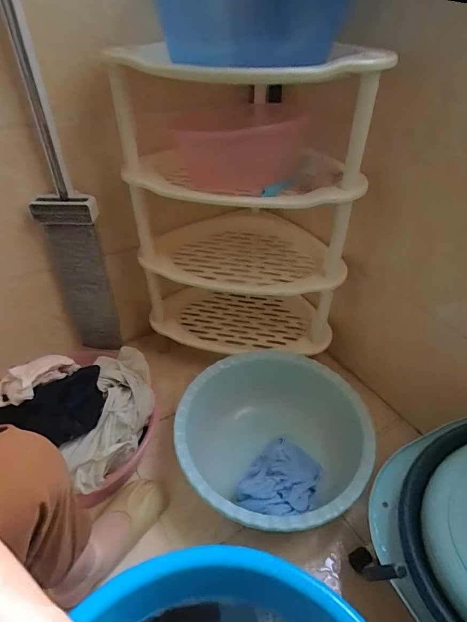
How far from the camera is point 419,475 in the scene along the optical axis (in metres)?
0.592

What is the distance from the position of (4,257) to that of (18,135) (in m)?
0.247

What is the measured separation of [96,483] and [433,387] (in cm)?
66.9

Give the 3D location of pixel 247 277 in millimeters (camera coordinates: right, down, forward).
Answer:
(32, -76, 867)

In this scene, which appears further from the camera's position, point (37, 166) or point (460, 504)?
point (37, 166)

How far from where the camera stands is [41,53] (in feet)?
2.188

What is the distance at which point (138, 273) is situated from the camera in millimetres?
927

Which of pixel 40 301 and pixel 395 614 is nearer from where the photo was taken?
pixel 395 614

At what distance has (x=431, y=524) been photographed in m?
0.541

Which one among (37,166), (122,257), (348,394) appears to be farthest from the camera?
(122,257)

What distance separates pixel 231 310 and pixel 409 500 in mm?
628

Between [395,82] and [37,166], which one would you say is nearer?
[395,82]

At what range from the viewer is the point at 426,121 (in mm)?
640

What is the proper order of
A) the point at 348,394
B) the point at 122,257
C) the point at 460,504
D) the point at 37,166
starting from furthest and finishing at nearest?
the point at 122,257, the point at 348,394, the point at 37,166, the point at 460,504

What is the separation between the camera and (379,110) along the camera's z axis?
2.023 feet

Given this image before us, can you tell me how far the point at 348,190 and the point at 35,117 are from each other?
55.6 cm

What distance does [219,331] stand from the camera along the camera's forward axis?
100.6 centimetres

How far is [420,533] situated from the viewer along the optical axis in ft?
1.807

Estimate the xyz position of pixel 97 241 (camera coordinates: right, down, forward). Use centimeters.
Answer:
(-27.8, -14.2, 78.0)

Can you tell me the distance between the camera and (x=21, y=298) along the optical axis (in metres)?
0.832

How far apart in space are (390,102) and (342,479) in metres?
0.687

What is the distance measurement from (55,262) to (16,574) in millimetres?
673

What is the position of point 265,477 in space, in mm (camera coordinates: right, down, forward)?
(59, 304, 695)
